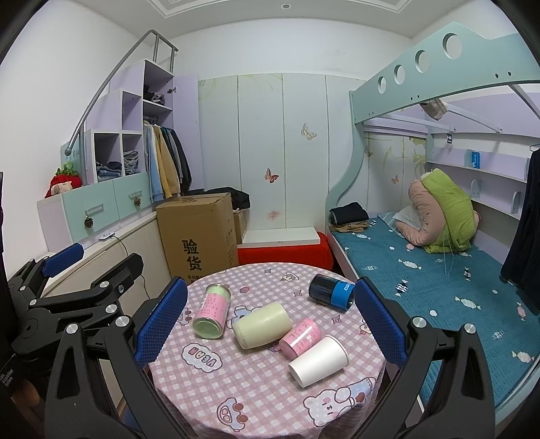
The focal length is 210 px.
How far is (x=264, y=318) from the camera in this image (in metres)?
0.372

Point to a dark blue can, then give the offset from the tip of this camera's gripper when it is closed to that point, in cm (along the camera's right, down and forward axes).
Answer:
(332, 291), offset (14.8, 13.2, 32.8)

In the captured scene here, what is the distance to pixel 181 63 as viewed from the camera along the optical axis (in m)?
1.493

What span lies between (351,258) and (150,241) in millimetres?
1279

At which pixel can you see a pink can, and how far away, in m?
[300, 337], 0.329 m

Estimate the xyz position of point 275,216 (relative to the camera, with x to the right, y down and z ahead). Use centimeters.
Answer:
(5.6, -2.7, 193.5)

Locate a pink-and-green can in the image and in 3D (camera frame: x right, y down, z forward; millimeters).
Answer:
[211, 315], at (-120, 197, 389)

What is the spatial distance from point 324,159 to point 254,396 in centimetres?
180.3

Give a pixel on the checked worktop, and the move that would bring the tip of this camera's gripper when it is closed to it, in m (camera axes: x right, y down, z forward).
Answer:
(256,398), offset (-0.023, 0.262, 0.124)

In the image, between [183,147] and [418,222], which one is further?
[183,147]

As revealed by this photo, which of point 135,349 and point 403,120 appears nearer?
point 135,349

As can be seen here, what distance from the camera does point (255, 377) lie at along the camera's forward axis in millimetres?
299

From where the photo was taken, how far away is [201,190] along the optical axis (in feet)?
5.969

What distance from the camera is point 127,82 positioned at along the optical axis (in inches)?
41.60

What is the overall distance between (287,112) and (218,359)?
1807 mm

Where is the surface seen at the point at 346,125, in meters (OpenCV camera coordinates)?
(0.702, -0.856, 1.659)

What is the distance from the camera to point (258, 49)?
4.808 ft

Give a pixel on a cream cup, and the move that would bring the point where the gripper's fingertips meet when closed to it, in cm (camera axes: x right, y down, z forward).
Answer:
[262, 325], offset (-1.3, 16.4, 23.4)

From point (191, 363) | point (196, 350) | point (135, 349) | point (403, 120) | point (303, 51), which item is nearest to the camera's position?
point (135, 349)

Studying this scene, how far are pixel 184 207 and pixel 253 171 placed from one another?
2.718 ft

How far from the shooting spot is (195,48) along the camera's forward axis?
144.5cm

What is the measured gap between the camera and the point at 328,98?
1.596 m
